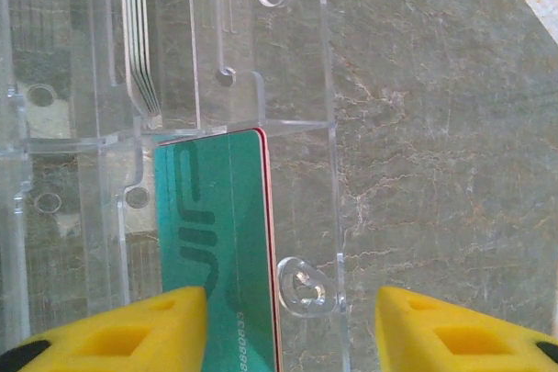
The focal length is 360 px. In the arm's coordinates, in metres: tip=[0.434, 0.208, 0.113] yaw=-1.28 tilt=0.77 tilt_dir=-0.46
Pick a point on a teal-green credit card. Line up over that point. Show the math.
Teal-green credit card: at (210, 180)
Where the gripper would land: (182, 255)
Offset right in the image ≈ -0.020 m, after correcting for the viewing angle (in raw pixels, the point is right of the landing spot)
Offset up in the image ≈ 0.032 m
Image right, in the arm's axes = (cos(yaw), sin(yaw)) = (cos(-1.28), sin(-1.28)) = (0.287, -0.958)
Image up, in the arm's axes = (-sin(yaw), cos(yaw)) = (0.958, 0.287)
Move = offset right · image right + offset up · image up = -0.020 · (0.287, -0.958) + 0.032 · (0.958, 0.287) = (0.025, 0.028) m
New position = tip + move = (0.434, 0.208) + (0.025, 0.028) = (0.459, 0.236) m
Length of the move = √(0.025² + 0.028²) = 0.038 m
Already lined up (within 0.02 m)? 0.038 ≥ 0.02, so no
